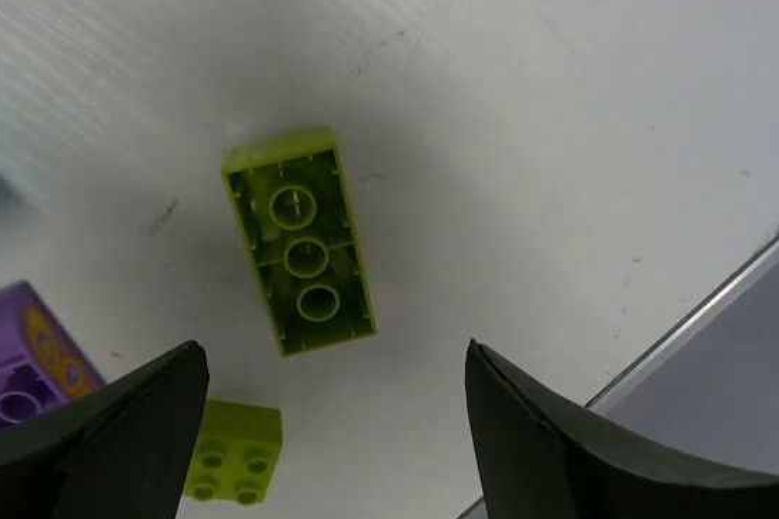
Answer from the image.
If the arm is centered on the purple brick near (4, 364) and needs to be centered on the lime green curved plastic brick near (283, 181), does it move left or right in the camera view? Right
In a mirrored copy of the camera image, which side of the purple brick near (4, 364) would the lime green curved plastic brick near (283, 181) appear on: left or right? Left
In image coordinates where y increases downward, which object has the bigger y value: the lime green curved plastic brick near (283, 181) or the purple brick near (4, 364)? The purple brick
